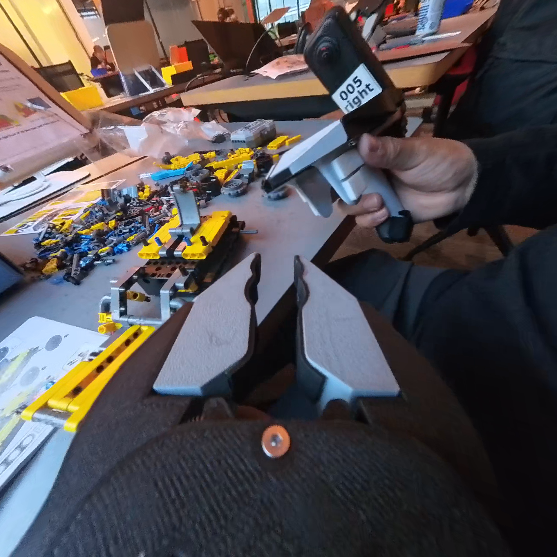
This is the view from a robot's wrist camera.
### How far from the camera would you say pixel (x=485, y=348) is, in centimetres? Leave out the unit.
15.7

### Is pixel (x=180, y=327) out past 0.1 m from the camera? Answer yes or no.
No

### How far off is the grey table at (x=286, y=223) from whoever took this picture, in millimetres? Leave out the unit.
278

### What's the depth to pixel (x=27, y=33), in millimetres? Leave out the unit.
4373

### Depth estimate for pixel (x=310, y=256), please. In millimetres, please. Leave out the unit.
228

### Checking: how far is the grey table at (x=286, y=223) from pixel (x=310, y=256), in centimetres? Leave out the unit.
7.0

